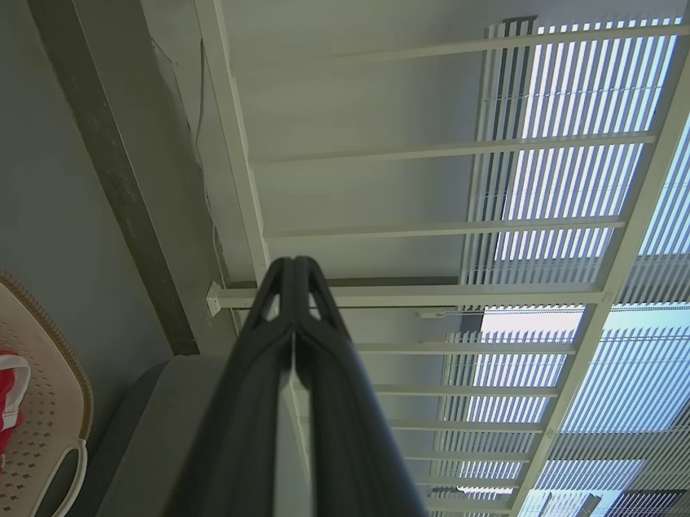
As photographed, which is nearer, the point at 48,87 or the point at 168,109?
the point at 48,87

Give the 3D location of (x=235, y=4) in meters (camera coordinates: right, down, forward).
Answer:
(-0.217, -0.511, 0.751)

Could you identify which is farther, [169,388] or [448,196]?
[448,196]

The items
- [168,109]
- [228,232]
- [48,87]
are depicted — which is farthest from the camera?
[228,232]

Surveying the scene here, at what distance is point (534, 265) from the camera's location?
43.37 inches

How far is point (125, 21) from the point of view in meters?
0.67

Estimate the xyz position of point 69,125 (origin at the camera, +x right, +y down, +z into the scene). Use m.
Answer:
(-0.470, -0.230, 0.606)

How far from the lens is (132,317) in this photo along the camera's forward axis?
2.606 feet

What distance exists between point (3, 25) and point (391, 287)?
942 mm

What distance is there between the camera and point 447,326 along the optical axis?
1.21m

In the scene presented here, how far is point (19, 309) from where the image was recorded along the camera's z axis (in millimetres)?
369

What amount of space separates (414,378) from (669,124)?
904 millimetres

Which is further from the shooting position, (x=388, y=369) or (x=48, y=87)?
(x=388, y=369)

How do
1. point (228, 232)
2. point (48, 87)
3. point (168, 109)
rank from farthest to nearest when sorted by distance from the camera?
point (228, 232), point (168, 109), point (48, 87)

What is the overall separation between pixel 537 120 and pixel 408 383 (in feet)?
2.78

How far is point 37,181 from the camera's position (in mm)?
536

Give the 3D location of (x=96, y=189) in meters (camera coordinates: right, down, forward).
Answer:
(-0.463, -0.131, 0.676)

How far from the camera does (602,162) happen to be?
0.93 metres

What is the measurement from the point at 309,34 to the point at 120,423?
2.734ft

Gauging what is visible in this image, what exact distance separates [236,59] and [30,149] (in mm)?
404

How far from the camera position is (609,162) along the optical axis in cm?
93.3

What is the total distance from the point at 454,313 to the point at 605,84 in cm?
63.2

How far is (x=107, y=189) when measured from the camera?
703 millimetres
